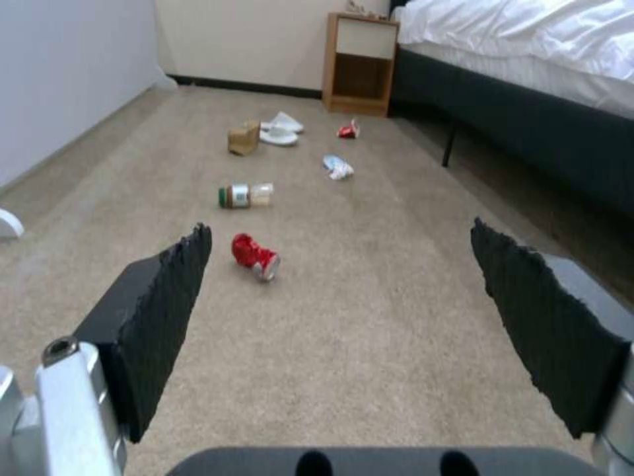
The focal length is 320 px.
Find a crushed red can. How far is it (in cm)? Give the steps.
Position in the image: (261, 260)
Opposite edges: (231, 242), (276, 271)
Size in the image = sqrt((276 - 231)**2 + (271 - 242)**2) = 54 px
True size ~ 12.1 cm
Depth = focal length * true size / size in the image = 320 * 12.1 / 54 = 71.7 cm
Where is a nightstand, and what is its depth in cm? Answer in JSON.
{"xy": [360, 41], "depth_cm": 194.9}
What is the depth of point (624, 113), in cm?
77.3
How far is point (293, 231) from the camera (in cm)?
92.6
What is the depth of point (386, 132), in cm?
185.6
